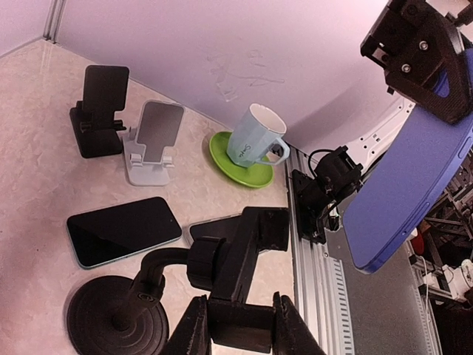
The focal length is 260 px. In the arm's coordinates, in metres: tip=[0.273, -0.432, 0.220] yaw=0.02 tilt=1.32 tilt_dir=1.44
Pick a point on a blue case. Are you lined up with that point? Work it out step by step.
Blue case: at (426, 154)
Where the gripper would land, going straight down: (240, 307)
Offset right in the picture ≈ 0.067 m
Offset up in the picture ≈ 0.052 m
Picture right, in the arm's axes = (cos(yaw), sin(yaw)) = (cos(0.02), sin(0.02)) = (1.000, 0.020)
Picture up, in the arm's axes = (-sin(yaw), cos(yaw)) = (-0.020, 1.000)
Move = offset right * picture right + offset up * picture up = 0.067 * (1.000, 0.020) + 0.052 * (-0.020, 1.000) = (0.066, 0.053) m
Goal = tip + move = (0.273, -0.432) + (0.066, 0.053) = (0.339, -0.379) m
Length of the move = sqrt(0.066^2 + 0.053^2) = 0.085 m
Lined up (within 0.02 m)? 0.085 >= 0.02, so no
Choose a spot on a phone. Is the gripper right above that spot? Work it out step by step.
Phone: at (109, 234)
Where the gripper would land, going straight down: (240, 307)
Offset right in the picture ≈ -0.067 m
Offset up in the picture ≈ 0.132 m
Picture right, in the arm's axes = (cos(yaw), sin(yaw)) = (cos(0.02), sin(0.02)) = (1.000, 0.020)
Picture up, in the arm's axes = (-sin(yaw), cos(yaw)) = (-0.020, 1.000)
Move = offset right * picture right + offset up * picture up = -0.067 * (1.000, 0.020) + 0.132 * (-0.020, 1.000) = (-0.070, 0.131) m
Goal = tip + move = (0.273, -0.432) + (-0.070, 0.131) = (0.203, -0.301) m
Length of the move = sqrt((-0.070)^2 + 0.131^2) = 0.149 m
Lined up (within 0.02 m)? 0.149 >= 0.02, so no
